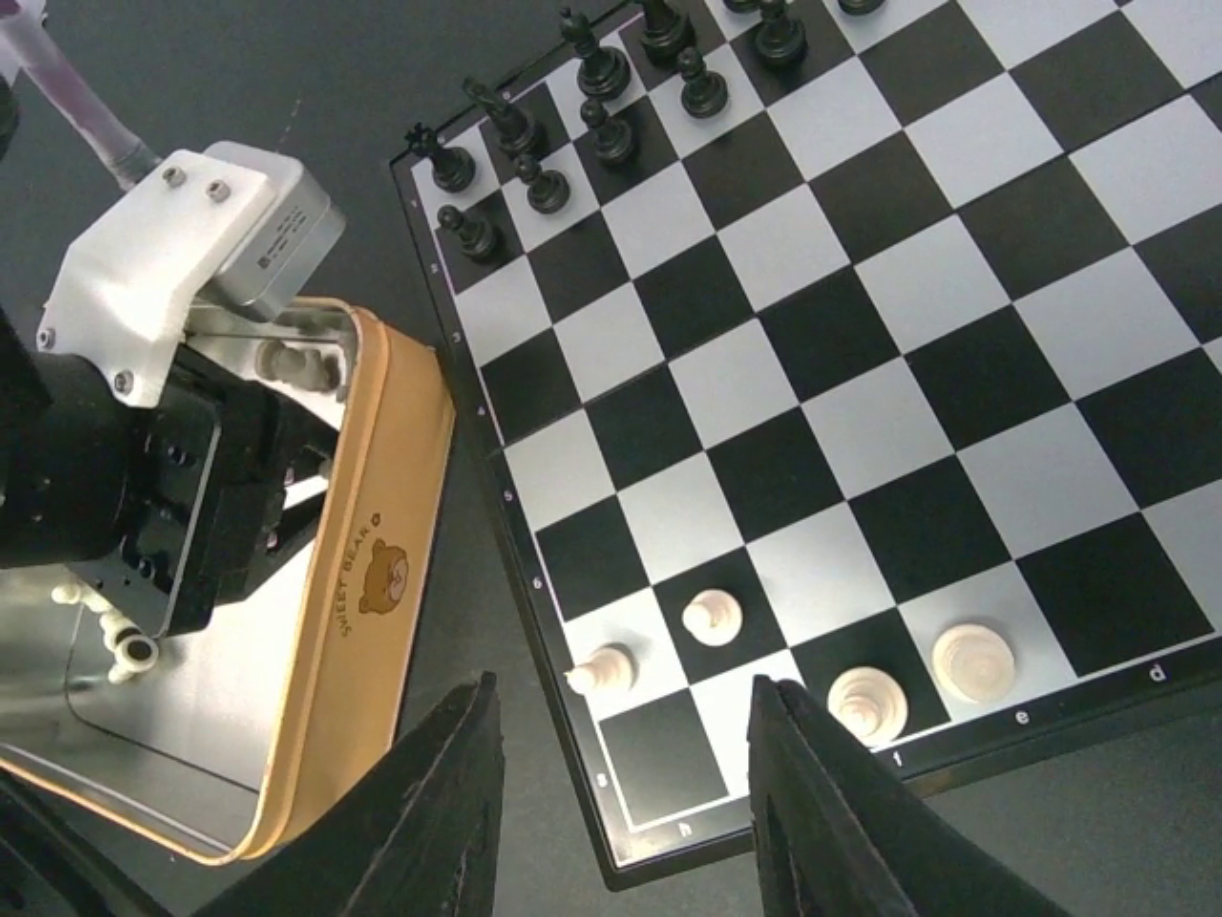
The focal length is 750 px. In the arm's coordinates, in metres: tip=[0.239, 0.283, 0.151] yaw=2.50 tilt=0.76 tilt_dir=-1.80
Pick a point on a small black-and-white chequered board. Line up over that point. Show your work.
Small black-and-white chequered board: pixel (860, 362)
Going straight down, the gripper lands at: (783, 672)
Gap right in the picture ~ 0.028 m
Gap up in the picture ~ 0.087 m
Picture right, in the arm's axes = (cos(yaw), sin(yaw)) = (cos(2.50), sin(2.50)) = (-0.801, 0.598)
Picture up, in the arm's axes = (-sin(yaw), cos(yaw)) = (-0.598, -0.801)
Move = gap right * picture right + gap up * picture up = 0.028 * (-0.801, 0.598) + 0.087 * (-0.598, -0.801) = (-0.074, -0.053) m
Goal = tip + move = (0.239, 0.283) + (-0.074, -0.053) = (0.165, 0.230) m
Length of the move = sqrt((-0.074)**2 + (-0.053)**2) = 0.091 m
Lined up already (within 0.02 m)? 0.091 >= 0.02, so no
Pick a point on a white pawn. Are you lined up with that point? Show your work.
White pawn: pixel (715, 612)
Going straight down, the gripper lands at: (783, 672)
Gap right in the picture ~ -0.016 m
Gap up in the picture ~ 0.017 m
Picture right, in the arm's axes = (cos(yaw), sin(yaw)) = (cos(2.50), sin(2.50)) = (-0.801, 0.598)
Picture up, in the arm's axes = (-sin(yaw), cos(yaw)) = (-0.598, -0.801)
Move = gap right * picture right + gap up * picture up = -0.016 * (-0.801, 0.598) + 0.017 * (-0.598, -0.801) = (0.003, -0.023) m
Goal = tip + move = (0.239, 0.283) + (0.003, -0.023) = (0.242, 0.260) m
Length of the move = sqrt(0.003**2 + (-0.023)**2) = 0.023 m
Lined up (within 0.02 m)? 0.023 >= 0.02, so no
